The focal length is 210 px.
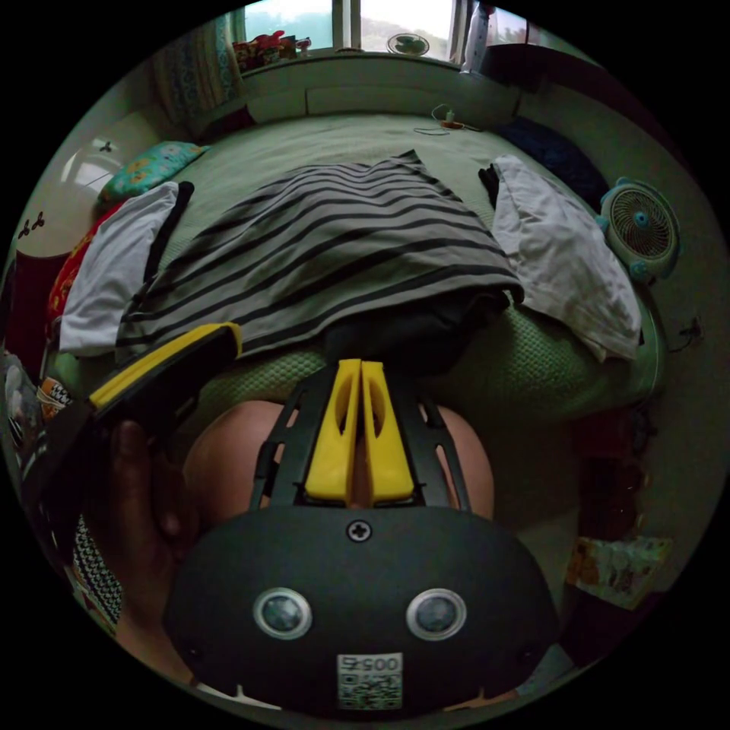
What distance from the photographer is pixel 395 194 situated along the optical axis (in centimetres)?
24.7

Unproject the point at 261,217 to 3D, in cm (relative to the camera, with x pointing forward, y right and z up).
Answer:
(25.9, -16.7, 24.0)

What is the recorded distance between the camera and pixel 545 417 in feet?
0.78

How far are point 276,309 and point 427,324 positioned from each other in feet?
0.58

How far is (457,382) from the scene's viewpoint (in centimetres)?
23.6

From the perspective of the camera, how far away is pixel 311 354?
23.3 cm

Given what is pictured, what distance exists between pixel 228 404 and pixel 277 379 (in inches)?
3.18

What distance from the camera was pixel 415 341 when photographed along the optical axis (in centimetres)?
19.1

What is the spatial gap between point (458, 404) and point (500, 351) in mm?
83

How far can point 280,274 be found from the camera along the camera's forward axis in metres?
0.24

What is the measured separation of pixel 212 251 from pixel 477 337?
428 mm

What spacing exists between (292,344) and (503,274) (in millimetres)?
244

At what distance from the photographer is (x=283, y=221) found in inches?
9.93

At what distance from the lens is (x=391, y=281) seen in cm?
19.7

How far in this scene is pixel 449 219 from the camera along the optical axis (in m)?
0.21

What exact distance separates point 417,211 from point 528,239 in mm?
168

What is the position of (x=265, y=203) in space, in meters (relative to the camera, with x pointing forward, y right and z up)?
(0.281, -0.181, 0.295)

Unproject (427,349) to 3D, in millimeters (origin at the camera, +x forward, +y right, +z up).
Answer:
(199, 58, 20)
